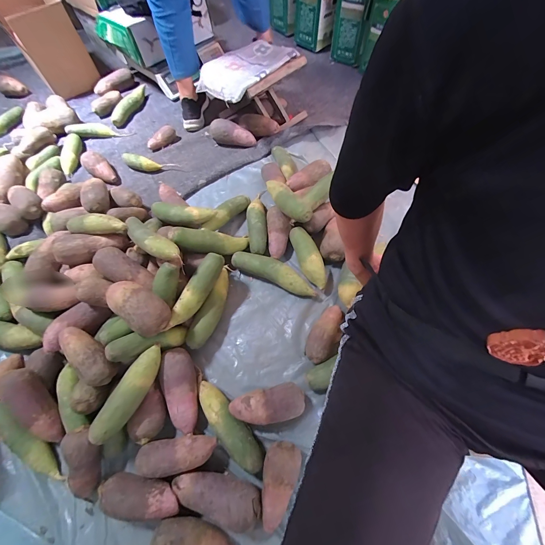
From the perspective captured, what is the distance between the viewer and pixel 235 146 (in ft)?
3.392

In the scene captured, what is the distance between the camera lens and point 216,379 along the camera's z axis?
0.670 m

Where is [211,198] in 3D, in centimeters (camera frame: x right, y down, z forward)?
(-20.3, -24.4, 92.6)

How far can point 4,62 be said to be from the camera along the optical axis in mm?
1446

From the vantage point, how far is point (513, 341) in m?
0.206

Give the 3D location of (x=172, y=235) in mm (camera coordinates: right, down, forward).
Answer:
(-246, -90, 687)

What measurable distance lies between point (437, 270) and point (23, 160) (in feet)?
4.501

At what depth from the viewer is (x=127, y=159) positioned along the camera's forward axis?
3.284ft

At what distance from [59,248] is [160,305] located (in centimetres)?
32.3

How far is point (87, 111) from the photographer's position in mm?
1172

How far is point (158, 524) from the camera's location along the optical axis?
0.529 meters

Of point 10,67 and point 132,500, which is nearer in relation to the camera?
point 132,500

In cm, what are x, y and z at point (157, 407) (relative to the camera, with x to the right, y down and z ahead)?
(-24.9, 29.2, 60.3)

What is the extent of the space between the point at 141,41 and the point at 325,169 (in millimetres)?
870

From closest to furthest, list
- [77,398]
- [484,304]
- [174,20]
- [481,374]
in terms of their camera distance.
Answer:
1. [484,304]
2. [481,374]
3. [77,398]
4. [174,20]

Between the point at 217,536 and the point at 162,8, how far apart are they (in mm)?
1355

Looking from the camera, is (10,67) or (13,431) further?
(10,67)

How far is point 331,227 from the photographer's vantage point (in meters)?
0.784

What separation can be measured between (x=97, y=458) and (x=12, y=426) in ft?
0.676

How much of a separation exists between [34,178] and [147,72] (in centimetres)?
62.1

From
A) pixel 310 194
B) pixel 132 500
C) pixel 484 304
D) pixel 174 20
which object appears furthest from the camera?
pixel 174 20

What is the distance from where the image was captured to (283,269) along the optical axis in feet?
2.427
